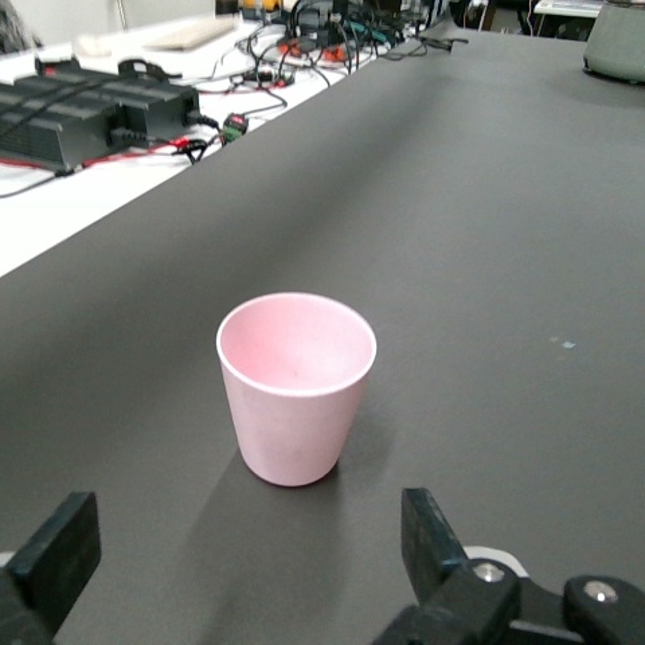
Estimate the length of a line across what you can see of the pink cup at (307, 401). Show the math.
Real size ≈ 9.7 cm
Edge pixels: (285, 294), (323, 475)
Apparent size = √((323 - 285)² + (475 - 294)²) = 185 px
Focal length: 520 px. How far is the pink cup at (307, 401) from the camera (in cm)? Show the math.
Depth = focal length × real size / apparent size = 520 × 9.7 / 185 = 27.3 cm
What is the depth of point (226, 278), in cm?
43.8
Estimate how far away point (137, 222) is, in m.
0.515
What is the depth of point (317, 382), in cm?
29.4
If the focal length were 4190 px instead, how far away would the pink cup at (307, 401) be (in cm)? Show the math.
Depth = focal length × real size / apparent size = 4190 × 9.7 / 185 = 219.7 cm
